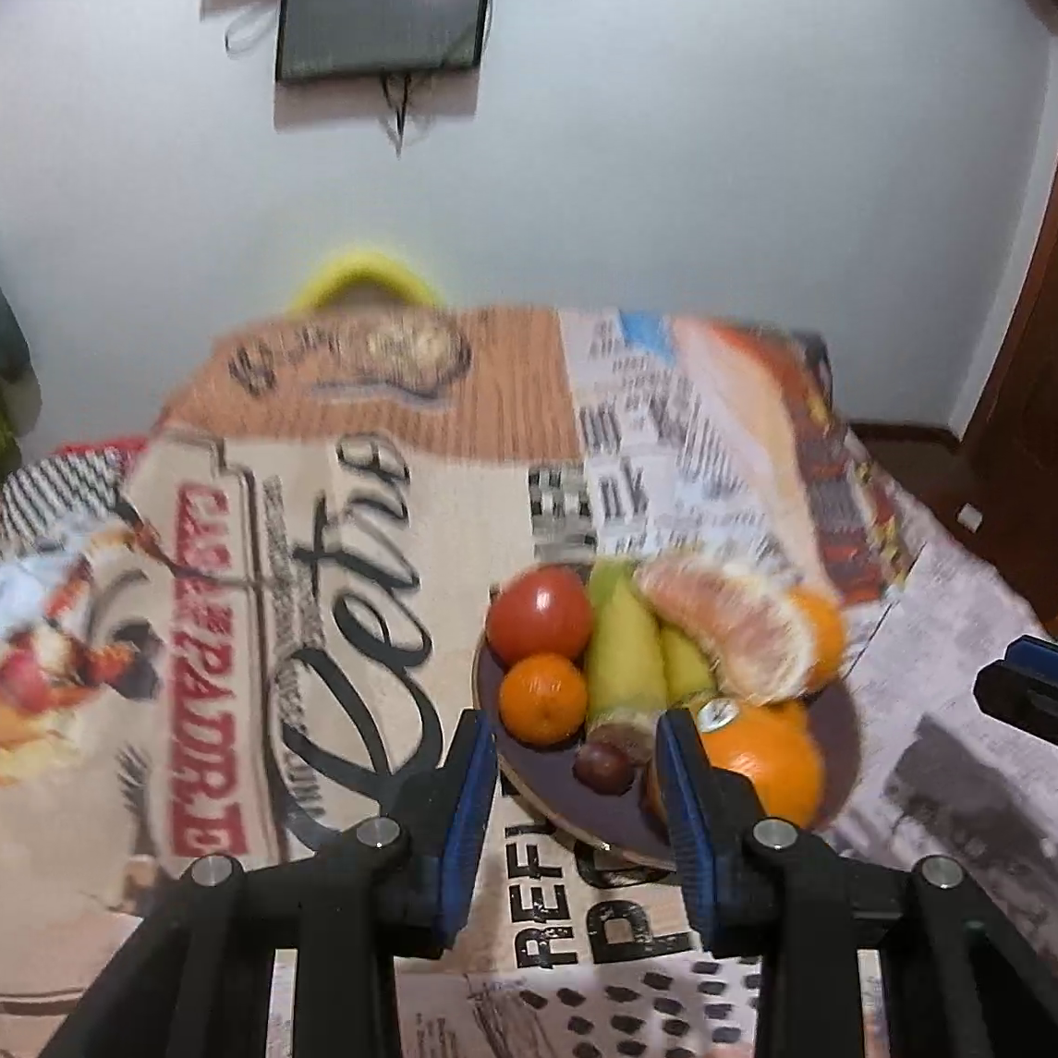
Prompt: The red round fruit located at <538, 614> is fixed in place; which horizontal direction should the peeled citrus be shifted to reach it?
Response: left

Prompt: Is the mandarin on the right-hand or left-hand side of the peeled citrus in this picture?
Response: left

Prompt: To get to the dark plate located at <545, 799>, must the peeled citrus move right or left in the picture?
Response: left

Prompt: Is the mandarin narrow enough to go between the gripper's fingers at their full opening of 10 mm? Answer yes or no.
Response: no

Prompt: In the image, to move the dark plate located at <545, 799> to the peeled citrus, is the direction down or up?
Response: up

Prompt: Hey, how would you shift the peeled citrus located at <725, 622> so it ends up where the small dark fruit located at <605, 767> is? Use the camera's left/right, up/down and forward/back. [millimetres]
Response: left: 54 mm, then down: 56 mm, then back: 29 mm

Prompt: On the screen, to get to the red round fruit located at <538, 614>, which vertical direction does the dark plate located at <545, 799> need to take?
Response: up

